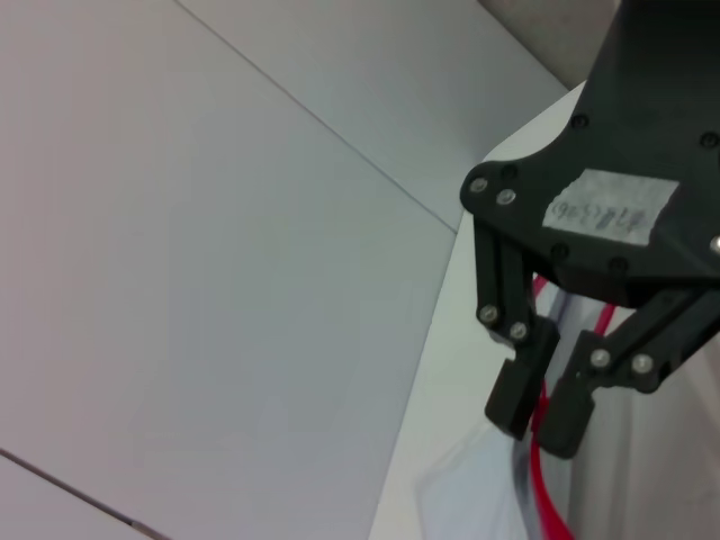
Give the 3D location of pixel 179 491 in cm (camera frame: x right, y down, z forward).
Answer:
(-11.4, 14.3, 45.3)

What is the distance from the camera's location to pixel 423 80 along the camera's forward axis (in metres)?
0.85

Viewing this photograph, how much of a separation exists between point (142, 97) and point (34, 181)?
0.13 meters

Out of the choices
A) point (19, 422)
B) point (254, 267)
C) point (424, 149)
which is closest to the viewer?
point (19, 422)

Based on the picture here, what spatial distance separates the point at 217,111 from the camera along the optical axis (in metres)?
0.61

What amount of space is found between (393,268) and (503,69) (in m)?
0.48

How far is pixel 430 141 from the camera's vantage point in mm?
805

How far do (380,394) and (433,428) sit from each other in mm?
63

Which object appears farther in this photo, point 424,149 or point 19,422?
point 424,149

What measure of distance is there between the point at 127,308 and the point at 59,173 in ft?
0.35

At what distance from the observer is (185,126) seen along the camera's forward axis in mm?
576

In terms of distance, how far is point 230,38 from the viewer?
64.8 centimetres

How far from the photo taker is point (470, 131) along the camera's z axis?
87.5cm

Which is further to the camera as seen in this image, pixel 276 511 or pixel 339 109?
pixel 339 109

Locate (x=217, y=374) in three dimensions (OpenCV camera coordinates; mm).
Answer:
(-99, 75, 506)

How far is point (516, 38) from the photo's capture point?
107.6cm

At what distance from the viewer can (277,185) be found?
0.62 metres

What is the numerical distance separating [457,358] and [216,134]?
0.935 feet

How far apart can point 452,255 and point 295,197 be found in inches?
7.91

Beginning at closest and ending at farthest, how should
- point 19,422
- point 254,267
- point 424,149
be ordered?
point 19,422
point 254,267
point 424,149

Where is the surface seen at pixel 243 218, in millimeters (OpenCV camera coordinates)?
(-92, -46, 578)

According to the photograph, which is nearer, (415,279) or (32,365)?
(32,365)

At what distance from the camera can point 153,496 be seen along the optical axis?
0.44 meters
